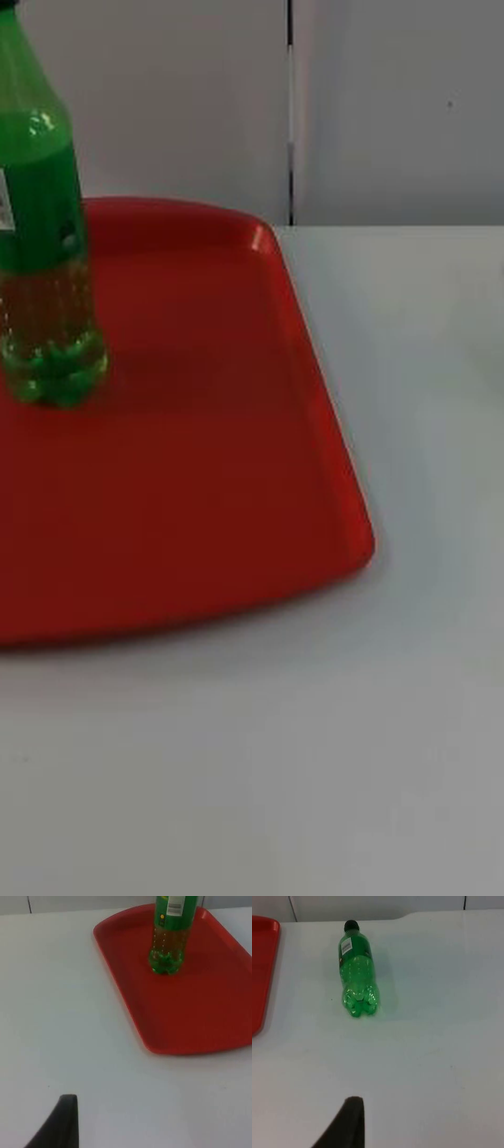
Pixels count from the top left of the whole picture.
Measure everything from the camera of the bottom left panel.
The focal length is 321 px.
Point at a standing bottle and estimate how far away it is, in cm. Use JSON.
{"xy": [168, 933], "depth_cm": 52.3}
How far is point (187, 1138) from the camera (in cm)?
39.3
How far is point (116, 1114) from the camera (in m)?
0.416
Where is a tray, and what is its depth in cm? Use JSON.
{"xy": [189, 1027], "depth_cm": 50.6}
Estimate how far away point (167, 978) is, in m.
0.582
